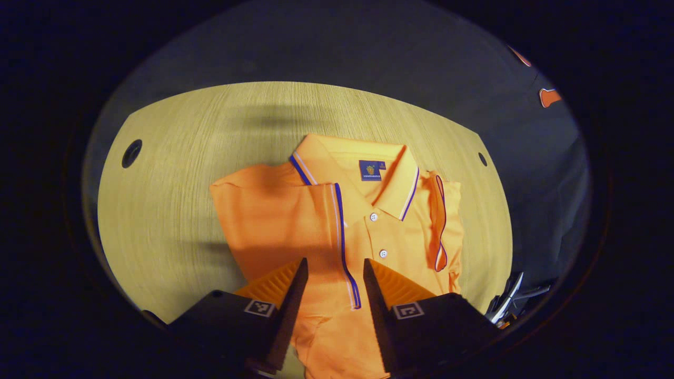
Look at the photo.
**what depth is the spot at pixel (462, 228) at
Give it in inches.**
9.1 inches

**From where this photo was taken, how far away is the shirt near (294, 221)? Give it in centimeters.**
16.0 centimeters

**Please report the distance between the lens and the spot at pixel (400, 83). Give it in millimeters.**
259 millimeters

